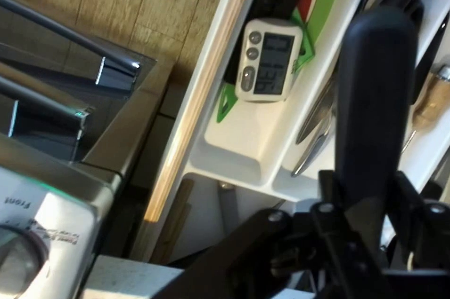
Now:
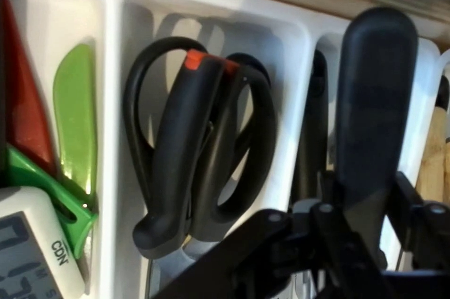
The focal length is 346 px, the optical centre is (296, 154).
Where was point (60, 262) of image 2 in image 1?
[291, 72]
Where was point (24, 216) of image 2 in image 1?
[293, 39]
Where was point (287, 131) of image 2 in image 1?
[420, 44]
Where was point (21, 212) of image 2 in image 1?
[293, 36]
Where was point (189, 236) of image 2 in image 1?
hidden
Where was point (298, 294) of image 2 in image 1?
hidden
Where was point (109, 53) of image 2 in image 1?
out of view
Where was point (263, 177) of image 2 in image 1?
hidden
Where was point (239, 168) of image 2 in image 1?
hidden
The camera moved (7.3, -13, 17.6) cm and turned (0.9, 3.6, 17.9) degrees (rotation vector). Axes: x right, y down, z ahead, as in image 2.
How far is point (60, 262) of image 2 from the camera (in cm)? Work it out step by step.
Match in image 1: (291, 72)
Lens distortion: small
Corrected for the turn = (291, 72) rotated by (-0.9, -3.6, -17.9) degrees = (245, 86)
Shift in x = 245 − 60 = 185 px
Pixels from centre = 245 − 296 = -51 px
Depth = (focal length × move right − pixels from centre × move ahead) ÷ shift = (346 × 7.3 − (-51) × 17.6) ÷ 185 = (2525.8 − (-897.6)) ÷ 185 = 3423.4 ÷ 185 = 18.5 cm
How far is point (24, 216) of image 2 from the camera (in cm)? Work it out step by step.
Match in image 1: (293, 39)
Lens distortion: small
Corrected for the turn = (293, 39) rotated by (-0.9, -3.6, -17.9) degrees = (237, 54)
Shift in x = 237 − 24 = 213 px
Pixels from centre = 237 − 296 = -59 px
Depth = (focal length × move right − pixels from centre × move ahead) ÷ shift = (346 × 7.3 − (-59) × 17.6) ÷ 213 = (2525.8 − (-1038.4)) ÷ 213 = 3564.2 ÷ 213 = 16.7 cm
